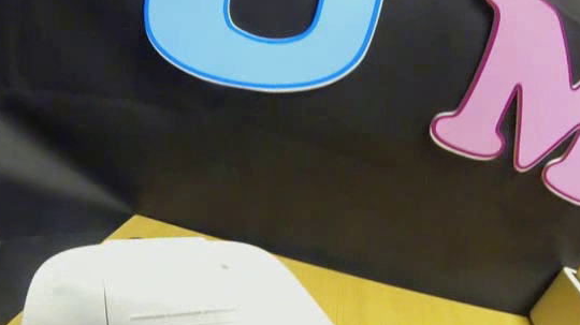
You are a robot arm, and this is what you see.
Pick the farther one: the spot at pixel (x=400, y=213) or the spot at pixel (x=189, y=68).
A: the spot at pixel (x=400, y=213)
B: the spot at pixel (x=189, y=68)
A: the spot at pixel (x=400, y=213)
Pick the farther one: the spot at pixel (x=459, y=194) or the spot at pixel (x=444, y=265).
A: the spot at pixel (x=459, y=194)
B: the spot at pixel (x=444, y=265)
B: the spot at pixel (x=444, y=265)
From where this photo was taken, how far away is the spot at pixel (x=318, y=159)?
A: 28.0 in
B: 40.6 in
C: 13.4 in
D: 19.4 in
D: 19.4 in
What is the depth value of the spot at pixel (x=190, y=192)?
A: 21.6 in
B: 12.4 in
A: 21.6 in
